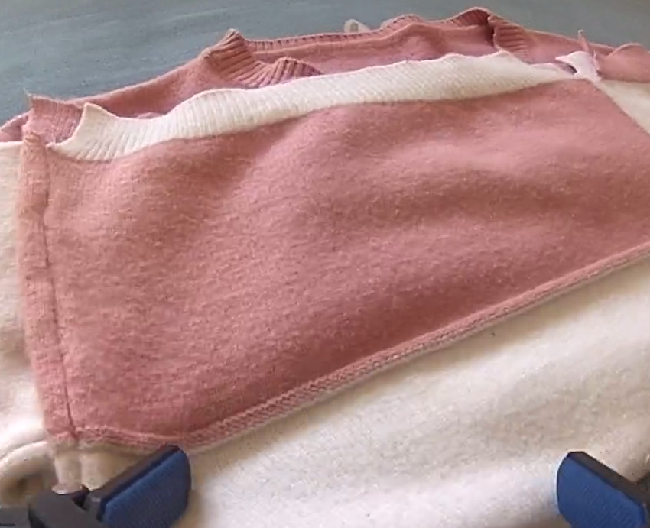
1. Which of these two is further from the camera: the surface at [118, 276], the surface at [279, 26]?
the surface at [279, 26]
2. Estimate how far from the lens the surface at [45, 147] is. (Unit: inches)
around 8.7 inches
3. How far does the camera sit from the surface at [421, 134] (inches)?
around 9.2 inches
